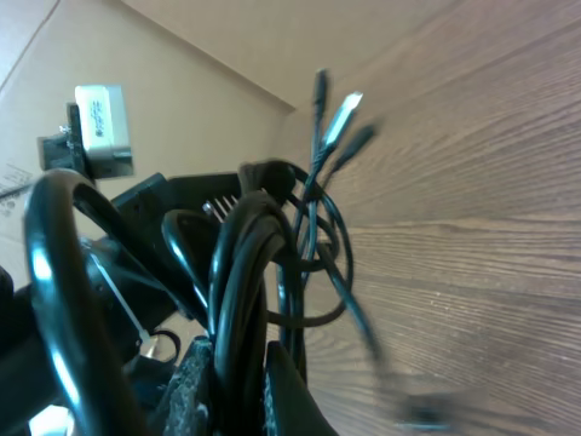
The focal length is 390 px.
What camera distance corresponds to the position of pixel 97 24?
36.29 inches

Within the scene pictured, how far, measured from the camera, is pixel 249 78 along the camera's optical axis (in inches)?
39.69

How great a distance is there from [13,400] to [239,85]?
99.8cm

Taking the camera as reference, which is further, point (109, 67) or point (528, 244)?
point (109, 67)

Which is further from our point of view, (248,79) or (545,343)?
(248,79)

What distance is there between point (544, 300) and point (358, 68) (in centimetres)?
62.4

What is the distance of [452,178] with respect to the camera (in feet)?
1.56

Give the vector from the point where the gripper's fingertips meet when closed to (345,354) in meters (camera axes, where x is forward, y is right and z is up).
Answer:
(0.406, 0.077, -0.136)

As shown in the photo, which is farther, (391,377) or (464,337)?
(391,377)

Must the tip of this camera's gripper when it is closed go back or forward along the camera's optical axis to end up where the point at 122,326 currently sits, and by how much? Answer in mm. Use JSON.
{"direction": "forward", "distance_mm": 84}

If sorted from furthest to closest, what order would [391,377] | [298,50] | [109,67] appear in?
[109,67] > [298,50] > [391,377]

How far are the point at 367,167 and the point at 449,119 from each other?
151mm

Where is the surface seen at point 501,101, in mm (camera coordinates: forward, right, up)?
(461, 235, 131)

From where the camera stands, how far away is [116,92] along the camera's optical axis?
20.5cm

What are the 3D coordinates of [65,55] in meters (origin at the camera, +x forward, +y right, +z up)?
(0.892, -0.541, 0.393)

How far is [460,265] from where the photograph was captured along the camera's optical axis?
412 mm

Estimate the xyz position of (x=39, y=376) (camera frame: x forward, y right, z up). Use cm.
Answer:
(16.1, -10.9, -6.9)

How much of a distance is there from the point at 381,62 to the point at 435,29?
12.7cm

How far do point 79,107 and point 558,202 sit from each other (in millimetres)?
377

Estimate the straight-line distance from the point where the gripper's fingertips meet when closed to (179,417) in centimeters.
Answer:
3.7

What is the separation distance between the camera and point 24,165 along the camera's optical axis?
84.2cm

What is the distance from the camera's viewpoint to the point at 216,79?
1.03 metres

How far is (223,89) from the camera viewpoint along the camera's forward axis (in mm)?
1036

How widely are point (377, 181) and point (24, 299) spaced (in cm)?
51.1

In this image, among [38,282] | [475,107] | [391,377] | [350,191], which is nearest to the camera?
[38,282]

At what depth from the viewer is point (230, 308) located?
0.08m

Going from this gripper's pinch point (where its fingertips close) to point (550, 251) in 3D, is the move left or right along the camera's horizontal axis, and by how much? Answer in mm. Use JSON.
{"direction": "right", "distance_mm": 223}
